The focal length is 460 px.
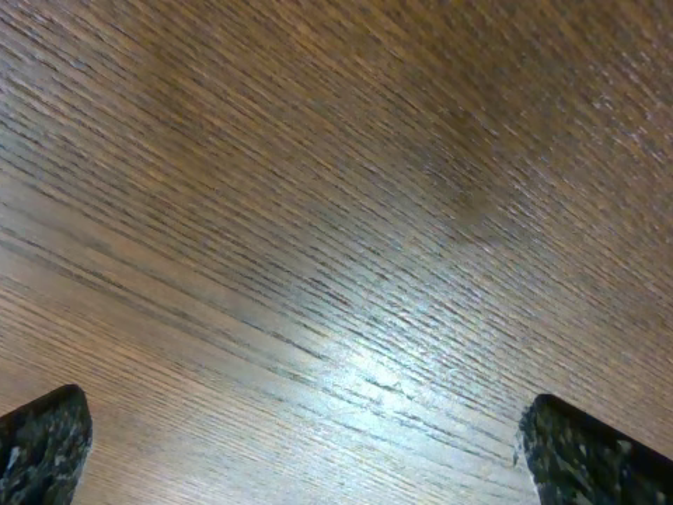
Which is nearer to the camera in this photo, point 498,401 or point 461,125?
point 461,125

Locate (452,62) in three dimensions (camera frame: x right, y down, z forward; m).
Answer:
(0.022, -0.037, 0.089)

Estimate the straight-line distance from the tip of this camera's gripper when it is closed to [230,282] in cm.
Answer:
3.9

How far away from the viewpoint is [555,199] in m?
0.105

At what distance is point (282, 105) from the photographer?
0.092m

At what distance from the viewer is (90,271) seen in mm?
111

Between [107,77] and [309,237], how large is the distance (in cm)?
5.4

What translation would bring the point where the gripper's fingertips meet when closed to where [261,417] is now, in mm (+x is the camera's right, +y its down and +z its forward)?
(-19, 17, 46)

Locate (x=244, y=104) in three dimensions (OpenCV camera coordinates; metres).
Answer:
(-0.019, -0.030, 0.092)

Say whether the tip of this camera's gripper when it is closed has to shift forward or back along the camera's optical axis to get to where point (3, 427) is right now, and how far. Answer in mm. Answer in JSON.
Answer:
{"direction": "back", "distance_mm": 25}

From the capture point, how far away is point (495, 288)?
118 millimetres

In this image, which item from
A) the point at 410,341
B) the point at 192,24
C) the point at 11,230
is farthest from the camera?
the point at 410,341

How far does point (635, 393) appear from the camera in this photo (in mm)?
140

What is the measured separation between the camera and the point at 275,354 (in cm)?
12.7

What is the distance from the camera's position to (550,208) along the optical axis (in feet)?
0.348

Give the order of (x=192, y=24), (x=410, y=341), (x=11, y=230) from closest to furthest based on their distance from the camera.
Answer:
(x=192, y=24)
(x=11, y=230)
(x=410, y=341)

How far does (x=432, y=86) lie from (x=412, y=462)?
0.123 m

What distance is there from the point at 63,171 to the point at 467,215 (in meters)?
0.091

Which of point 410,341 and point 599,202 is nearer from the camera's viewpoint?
point 599,202

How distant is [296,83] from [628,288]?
3.85 inches

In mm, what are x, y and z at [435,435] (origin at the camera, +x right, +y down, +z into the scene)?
(32, 59, 148)

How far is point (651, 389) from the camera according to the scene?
139 mm

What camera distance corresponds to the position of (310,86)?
9.0 centimetres

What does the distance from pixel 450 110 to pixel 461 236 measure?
30 mm

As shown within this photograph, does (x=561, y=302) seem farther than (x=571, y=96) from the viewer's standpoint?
Yes

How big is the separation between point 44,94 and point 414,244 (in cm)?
8.6

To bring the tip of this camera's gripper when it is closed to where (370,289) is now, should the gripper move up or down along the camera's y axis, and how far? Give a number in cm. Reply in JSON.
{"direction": "up", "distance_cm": 2.4}
